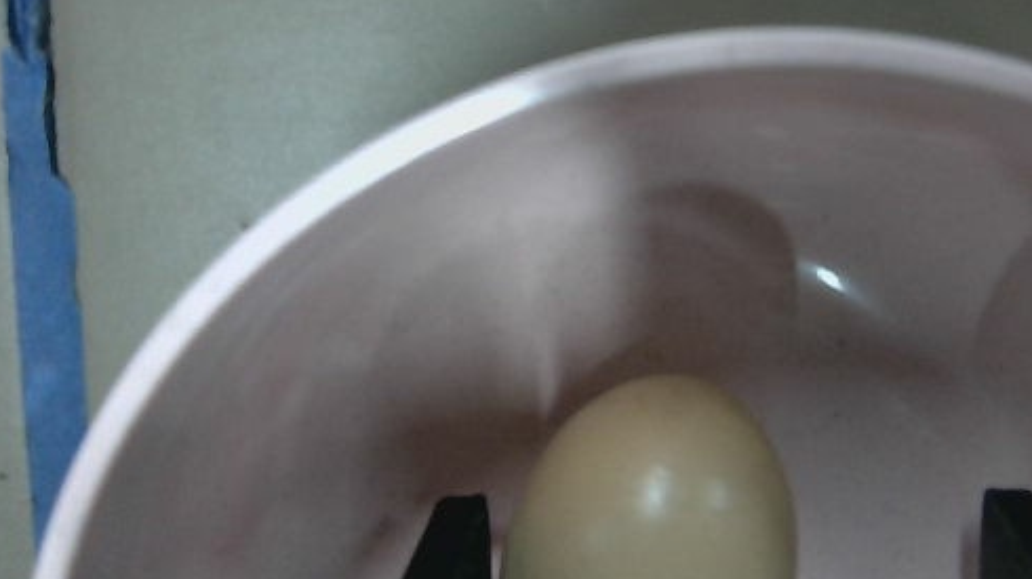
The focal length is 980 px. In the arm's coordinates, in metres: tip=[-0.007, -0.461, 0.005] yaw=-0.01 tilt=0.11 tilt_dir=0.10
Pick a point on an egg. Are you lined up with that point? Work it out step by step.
Egg: pixel (649, 540)
Going straight down, the gripper lands at: (730, 534)
Offset right in the image: about -0.016 m
Offset up in the image: about 0.014 m
Image right, in the arm's axes = (cos(yaw), sin(yaw)) = (cos(-0.01), sin(-0.01)) = (1.000, -0.010)
Image up, in the arm's axes = (-sin(yaw), cos(yaw)) = (0.010, 1.000)
Move = offset right * image right + offset up * image up = -0.016 * (1.000, -0.010) + 0.014 * (0.010, 1.000) = (-0.016, 0.014) m
Goal = tip + move = (-0.007, -0.461) + (-0.016, 0.014) = (-0.023, -0.447) m
Length of the move = sqrt((-0.016)^2 + 0.014^2) = 0.021 m
Lined up (within 0.02 m)? 0.021 >= 0.02, so no
